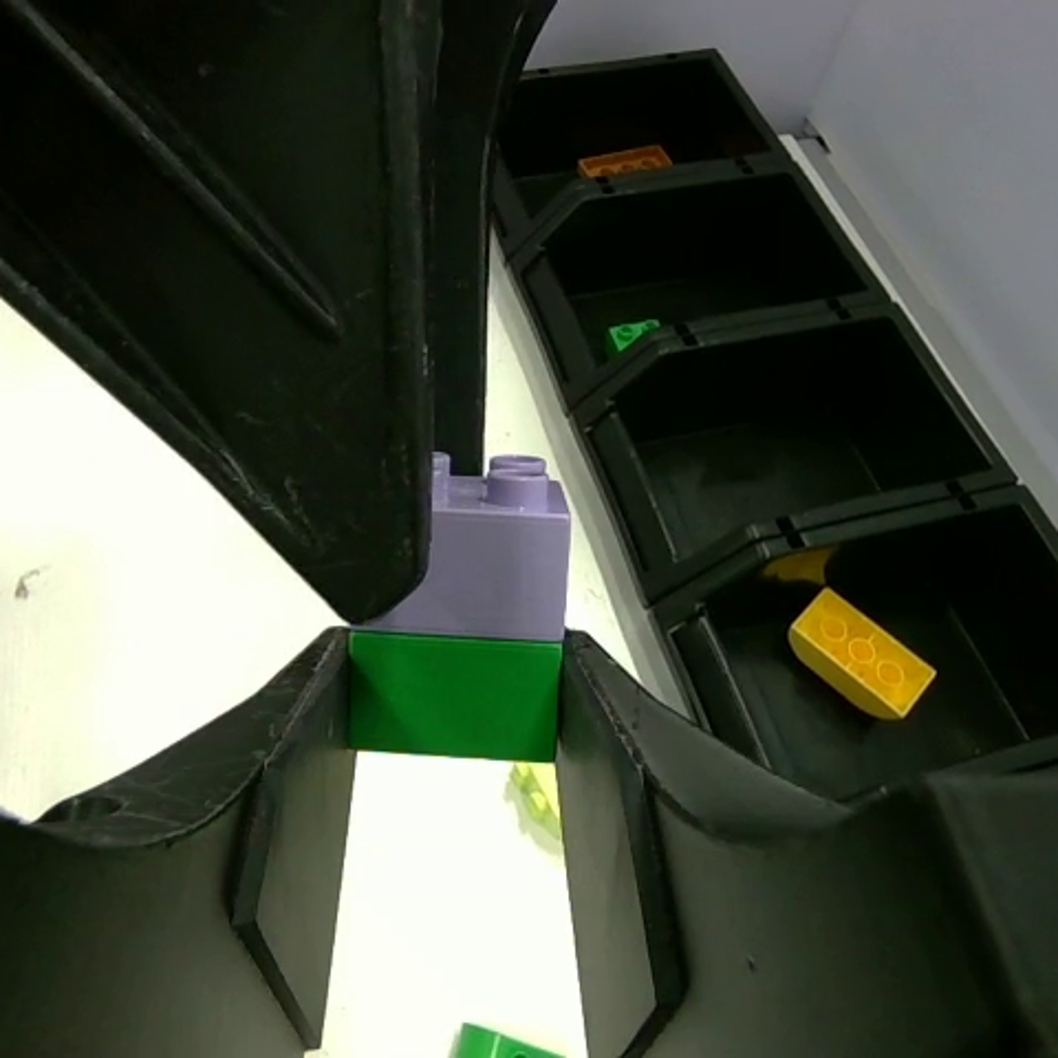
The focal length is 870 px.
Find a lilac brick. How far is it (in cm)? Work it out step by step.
Position in the image: (497, 574)
Edges: (464, 636), (475, 480)
Span in the image = √((475 − 464)² + (636 − 480)²) = 156 px
Real span ≈ 2.4 cm
Distance = focal length × real span / span in the image = 870 × 2.4 / 156 = 13.4 cm
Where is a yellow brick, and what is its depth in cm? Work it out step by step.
Position in the image: (836, 638)
Edges: (803, 615), (914, 702)
Span in the image = √((914 − 803)² + (702 − 615)²) = 141 px
Real span ≈ 6.3 cm
Distance = focal length × real span / span in the image = 870 × 6.3 / 141 = 38.9 cm
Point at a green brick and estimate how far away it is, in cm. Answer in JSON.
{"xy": [439, 695], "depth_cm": 12.9}
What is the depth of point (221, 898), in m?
0.064
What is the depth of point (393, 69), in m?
0.091
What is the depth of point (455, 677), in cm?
12.8
